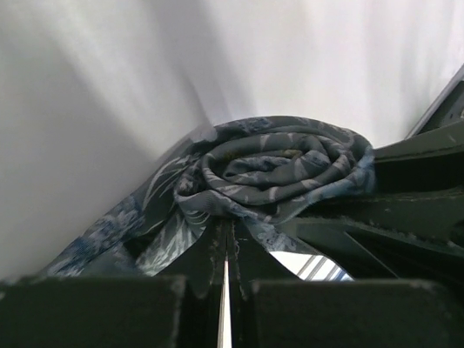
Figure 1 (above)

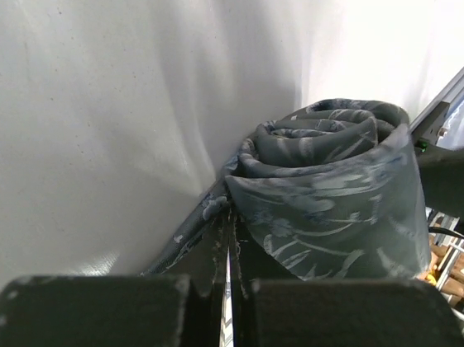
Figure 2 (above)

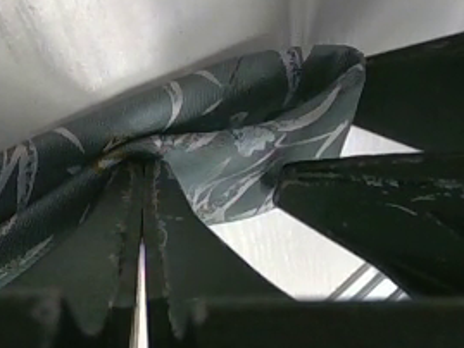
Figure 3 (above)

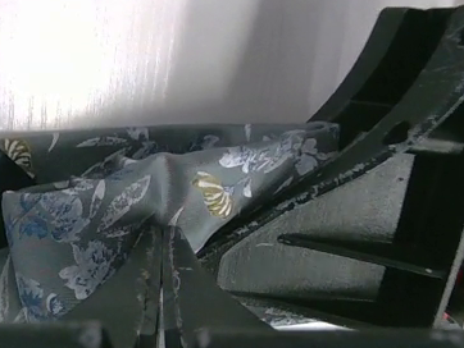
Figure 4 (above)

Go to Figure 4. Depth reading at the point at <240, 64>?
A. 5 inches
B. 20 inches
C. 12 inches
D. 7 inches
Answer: D
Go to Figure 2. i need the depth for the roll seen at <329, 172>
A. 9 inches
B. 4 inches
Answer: B
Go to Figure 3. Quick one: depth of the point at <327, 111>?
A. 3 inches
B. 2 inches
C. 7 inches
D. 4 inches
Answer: C
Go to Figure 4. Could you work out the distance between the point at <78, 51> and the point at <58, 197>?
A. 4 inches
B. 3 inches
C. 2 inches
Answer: C
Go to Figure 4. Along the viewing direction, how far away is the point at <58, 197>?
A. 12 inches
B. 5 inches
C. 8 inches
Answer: B
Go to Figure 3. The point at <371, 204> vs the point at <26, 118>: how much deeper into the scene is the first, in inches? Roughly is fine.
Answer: 1 inch.
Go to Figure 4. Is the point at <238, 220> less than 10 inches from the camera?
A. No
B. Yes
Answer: B
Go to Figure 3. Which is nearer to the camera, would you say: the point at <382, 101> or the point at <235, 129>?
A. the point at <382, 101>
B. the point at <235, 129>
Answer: B
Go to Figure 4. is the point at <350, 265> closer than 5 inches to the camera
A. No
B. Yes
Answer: A
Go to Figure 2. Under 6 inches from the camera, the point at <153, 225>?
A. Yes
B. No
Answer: A
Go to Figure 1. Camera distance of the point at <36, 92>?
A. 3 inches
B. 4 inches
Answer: B
